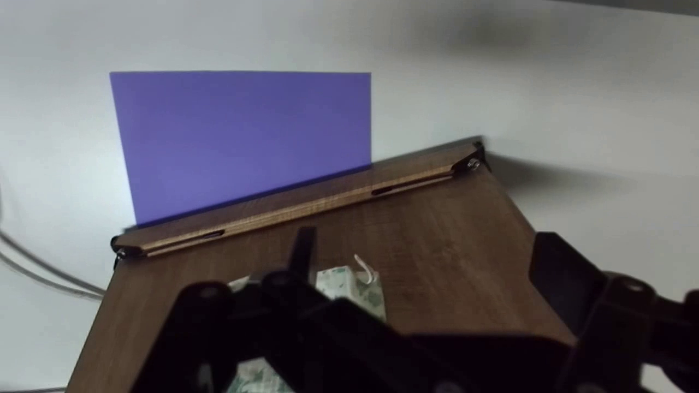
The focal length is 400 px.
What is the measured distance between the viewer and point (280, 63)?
40.2 centimetres

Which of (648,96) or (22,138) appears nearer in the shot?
(22,138)

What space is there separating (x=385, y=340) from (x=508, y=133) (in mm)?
405

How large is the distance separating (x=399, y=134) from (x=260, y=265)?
0.198 m

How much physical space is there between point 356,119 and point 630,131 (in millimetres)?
307

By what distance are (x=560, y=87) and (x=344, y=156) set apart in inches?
9.52

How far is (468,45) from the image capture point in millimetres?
409

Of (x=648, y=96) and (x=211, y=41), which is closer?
(x=211, y=41)

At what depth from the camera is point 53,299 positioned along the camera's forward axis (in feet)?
1.513

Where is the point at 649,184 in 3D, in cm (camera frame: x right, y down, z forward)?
(34.9, -1.7, 47.0)

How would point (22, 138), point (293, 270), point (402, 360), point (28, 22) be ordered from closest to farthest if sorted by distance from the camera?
point (402, 360), point (293, 270), point (28, 22), point (22, 138)

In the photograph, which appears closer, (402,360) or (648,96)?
(402,360)

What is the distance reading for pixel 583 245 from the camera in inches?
19.30

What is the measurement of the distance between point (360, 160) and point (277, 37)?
0.150 metres

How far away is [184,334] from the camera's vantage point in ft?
0.298

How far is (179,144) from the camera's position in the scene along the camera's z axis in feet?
1.376

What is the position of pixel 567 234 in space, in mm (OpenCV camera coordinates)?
(260, 43, 484)

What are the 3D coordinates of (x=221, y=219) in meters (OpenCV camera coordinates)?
(-0.132, 0.021, 0.407)

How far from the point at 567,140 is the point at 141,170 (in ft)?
1.524

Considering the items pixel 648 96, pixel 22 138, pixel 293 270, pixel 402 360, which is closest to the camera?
pixel 402 360

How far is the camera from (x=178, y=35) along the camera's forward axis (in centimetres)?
38.8

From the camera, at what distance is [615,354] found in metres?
0.081

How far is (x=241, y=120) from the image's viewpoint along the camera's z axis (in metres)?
0.416
